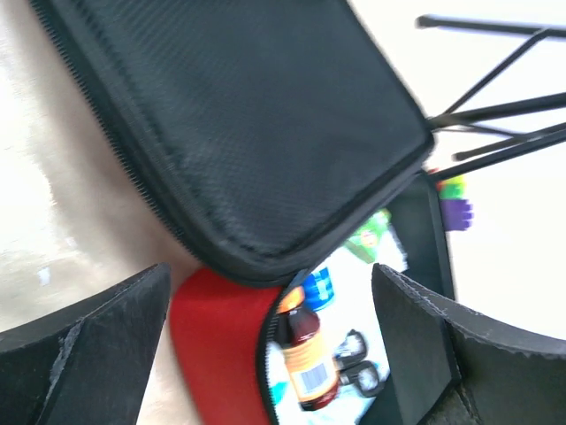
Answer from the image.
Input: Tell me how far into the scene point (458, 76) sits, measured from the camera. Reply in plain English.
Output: It's 60.4 cm away.
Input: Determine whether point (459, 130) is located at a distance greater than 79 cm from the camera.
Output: no
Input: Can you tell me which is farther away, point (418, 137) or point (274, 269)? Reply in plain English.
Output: Point (418, 137) lies farther out.
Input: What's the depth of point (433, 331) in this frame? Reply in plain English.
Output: That's 8.8 cm.
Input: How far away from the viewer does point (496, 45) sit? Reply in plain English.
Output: It's 47.8 cm away.
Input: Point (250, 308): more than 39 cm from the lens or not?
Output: no
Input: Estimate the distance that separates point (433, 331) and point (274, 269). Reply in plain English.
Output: Just about 7.8 cm.
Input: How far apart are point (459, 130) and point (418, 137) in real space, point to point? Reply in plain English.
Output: They're about 24.2 cm apart.
